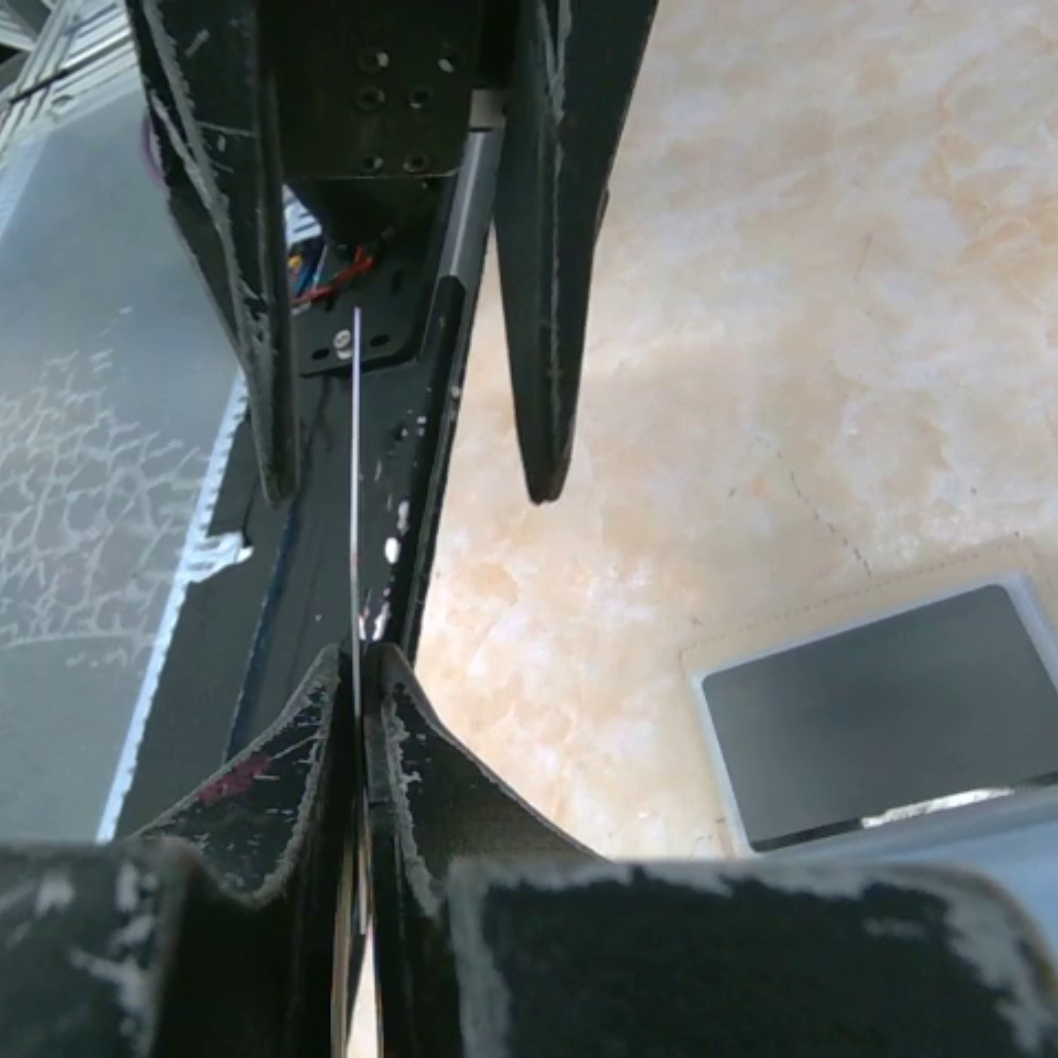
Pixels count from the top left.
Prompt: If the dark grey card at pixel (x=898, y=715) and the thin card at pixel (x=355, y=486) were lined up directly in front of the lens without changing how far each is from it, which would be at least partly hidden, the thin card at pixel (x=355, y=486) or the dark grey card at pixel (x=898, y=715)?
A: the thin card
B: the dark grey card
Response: A

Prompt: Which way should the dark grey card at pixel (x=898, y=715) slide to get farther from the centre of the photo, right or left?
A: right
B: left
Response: A

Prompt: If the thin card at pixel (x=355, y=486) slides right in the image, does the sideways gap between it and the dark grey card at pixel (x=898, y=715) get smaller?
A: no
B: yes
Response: B

